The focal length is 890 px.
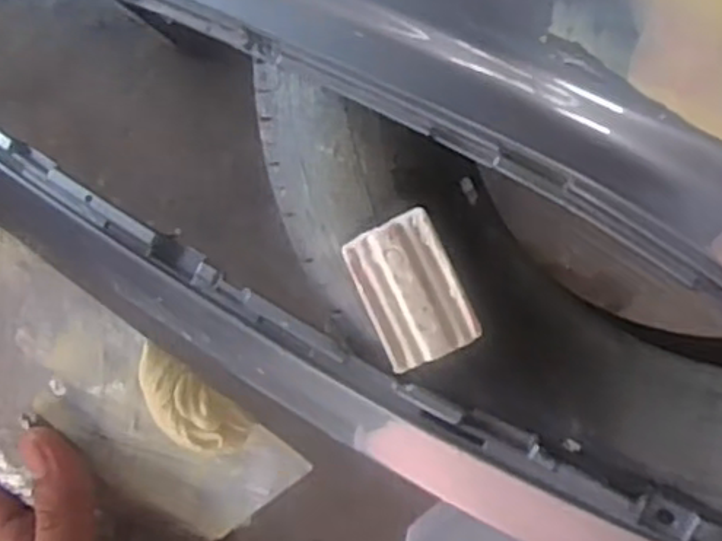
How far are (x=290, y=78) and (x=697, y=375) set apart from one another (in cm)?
26.2

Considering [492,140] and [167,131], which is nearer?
[492,140]

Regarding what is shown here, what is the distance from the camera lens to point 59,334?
0.276 meters

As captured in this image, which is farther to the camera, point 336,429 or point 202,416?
point 336,429

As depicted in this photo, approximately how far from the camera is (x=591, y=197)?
41.1 cm

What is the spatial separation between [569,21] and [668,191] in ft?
0.278

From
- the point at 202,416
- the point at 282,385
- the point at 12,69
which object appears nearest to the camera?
the point at 202,416

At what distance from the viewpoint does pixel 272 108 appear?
18.45 inches

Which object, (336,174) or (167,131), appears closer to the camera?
(336,174)

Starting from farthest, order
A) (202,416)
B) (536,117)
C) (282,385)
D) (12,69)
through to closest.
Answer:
1. (12,69)
2. (282,385)
3. (536,117)
4. (202,416)

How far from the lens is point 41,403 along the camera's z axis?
0.950ft

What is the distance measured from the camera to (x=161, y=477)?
0.300 meters

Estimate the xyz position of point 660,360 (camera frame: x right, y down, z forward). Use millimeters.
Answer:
(154, 46, 488)

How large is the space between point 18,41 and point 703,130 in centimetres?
120.4

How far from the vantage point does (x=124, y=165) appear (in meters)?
1.350

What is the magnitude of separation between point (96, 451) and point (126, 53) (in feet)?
3.655

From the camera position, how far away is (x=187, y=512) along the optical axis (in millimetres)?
303

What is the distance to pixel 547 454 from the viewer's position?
0.461 meters

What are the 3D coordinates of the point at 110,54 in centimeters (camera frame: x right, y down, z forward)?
(-38.9, -33.4, 131.9)

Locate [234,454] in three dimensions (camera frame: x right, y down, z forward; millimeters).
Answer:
(-40, 57, 284)

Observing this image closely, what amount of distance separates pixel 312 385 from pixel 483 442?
0.095m

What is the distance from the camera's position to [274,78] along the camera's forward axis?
1.510ft

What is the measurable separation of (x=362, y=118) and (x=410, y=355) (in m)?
0.122
